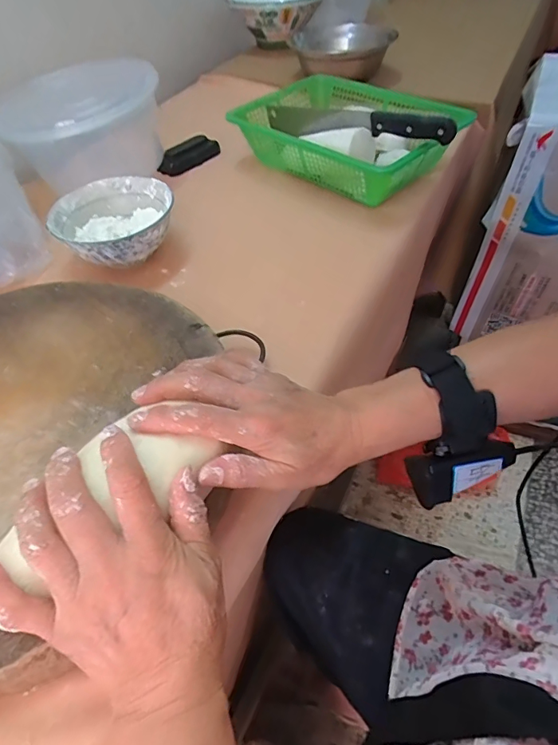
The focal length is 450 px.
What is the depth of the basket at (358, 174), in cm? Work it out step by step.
Edge pixels: (228, 112), (438, 163)
Real span ≈ 32.7 cm
Span in the image = √((438 − 228)² + (163 − 112)²) = 216 px
Distance = focal length × real span ÷ span in the image = 450 × 32.7 ÷ 216 = 68.1 cm
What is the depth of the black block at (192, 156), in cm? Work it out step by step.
Edge pixels: (157, 170), (217, 141)
Real span ≈ 10.6 cm
Span in the image = √((217 − 157)² + (170 − 141)²) = 67 px
Distance = focal length × real span ÷ span in the image = 450 × 10.6 ÷ 67 = 71.2 cm
